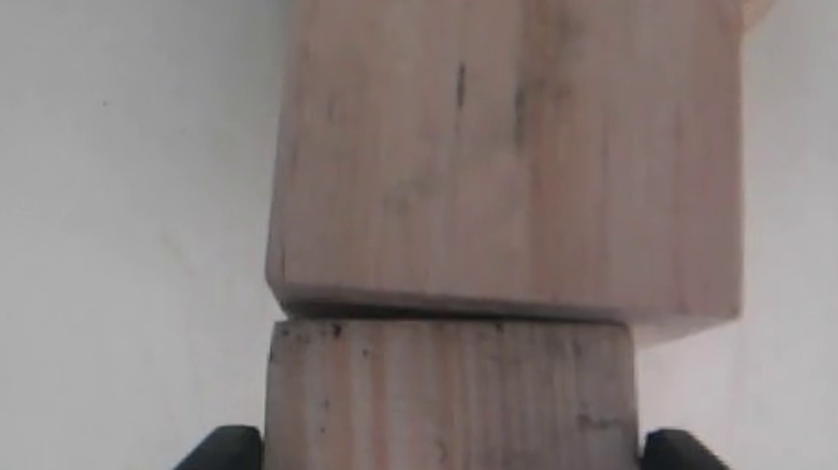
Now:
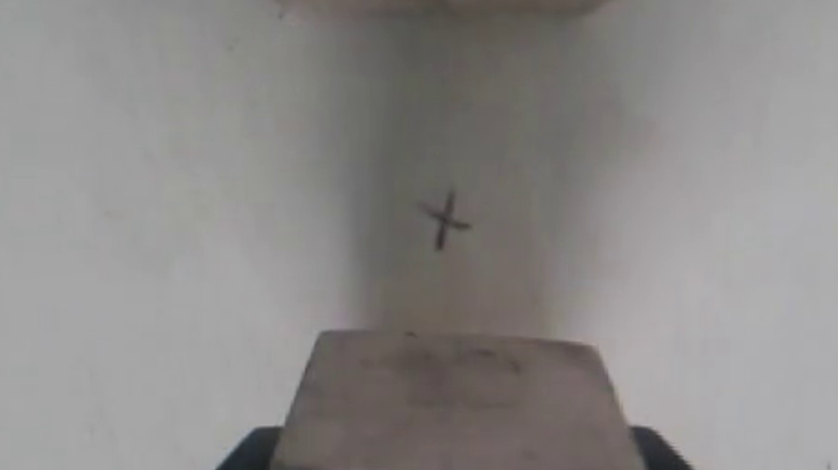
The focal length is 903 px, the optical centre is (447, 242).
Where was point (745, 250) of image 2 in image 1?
out of view
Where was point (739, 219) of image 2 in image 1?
out of view
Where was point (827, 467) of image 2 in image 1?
out of view
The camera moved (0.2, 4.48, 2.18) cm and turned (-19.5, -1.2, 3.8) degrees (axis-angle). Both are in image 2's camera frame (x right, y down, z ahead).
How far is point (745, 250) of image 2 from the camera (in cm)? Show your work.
In image 1: out of view, so can't triangulate
Estimated depth ≈ 14.9 cm
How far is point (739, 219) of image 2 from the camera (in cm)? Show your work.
In image 1: out of view, so can't triangulate
Estimated depth ≈ 14.8 cm
